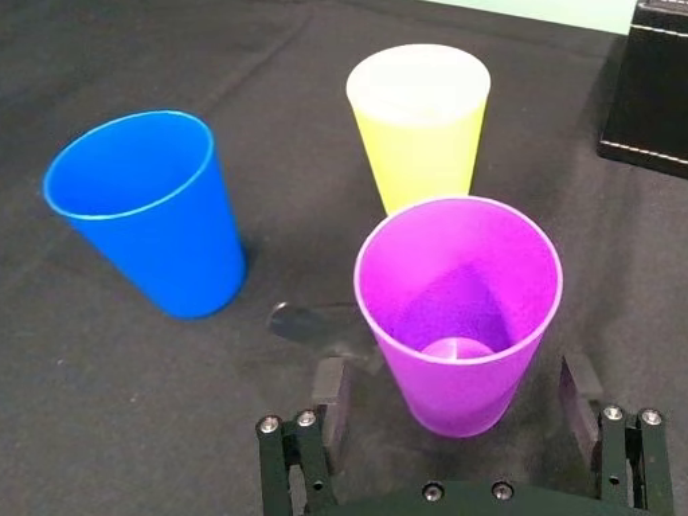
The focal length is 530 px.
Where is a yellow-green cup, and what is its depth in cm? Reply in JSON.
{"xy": [417, 96], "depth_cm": 26.9}
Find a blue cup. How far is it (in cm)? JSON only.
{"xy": [139, 183], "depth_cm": 24.4}
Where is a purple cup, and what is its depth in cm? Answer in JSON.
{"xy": [458, 274], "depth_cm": 20.7}
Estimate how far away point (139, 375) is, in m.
0.232
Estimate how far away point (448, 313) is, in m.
0.222
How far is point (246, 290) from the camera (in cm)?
26.2
